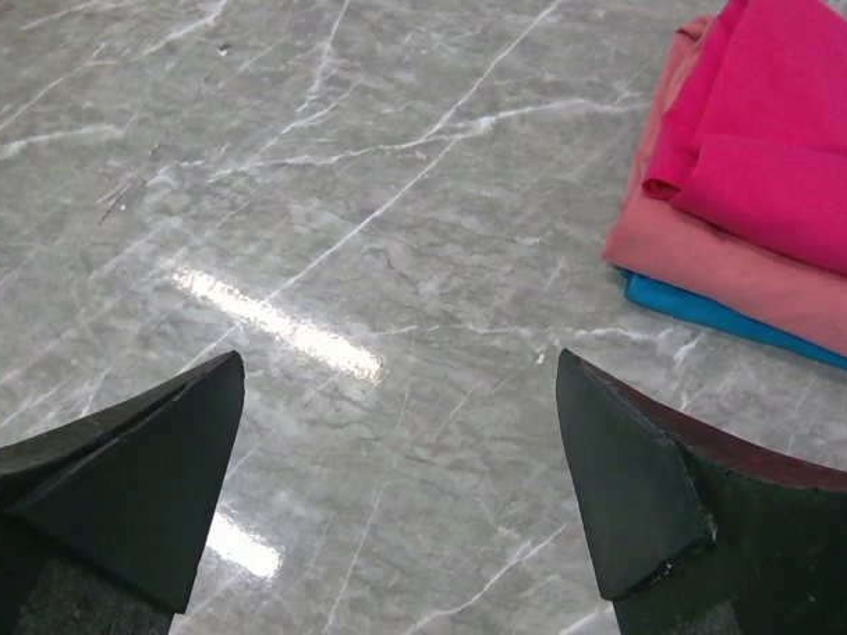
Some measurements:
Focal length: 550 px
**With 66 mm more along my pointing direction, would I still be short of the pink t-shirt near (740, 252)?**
yes

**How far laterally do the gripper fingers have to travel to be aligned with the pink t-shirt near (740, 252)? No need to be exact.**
right by 186 mm

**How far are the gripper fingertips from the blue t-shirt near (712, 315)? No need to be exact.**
264 mm

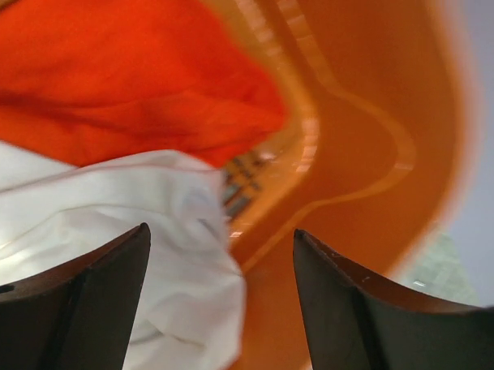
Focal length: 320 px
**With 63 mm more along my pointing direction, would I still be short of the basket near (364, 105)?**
yes

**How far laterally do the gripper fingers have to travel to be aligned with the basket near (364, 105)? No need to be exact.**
right by 112 mm

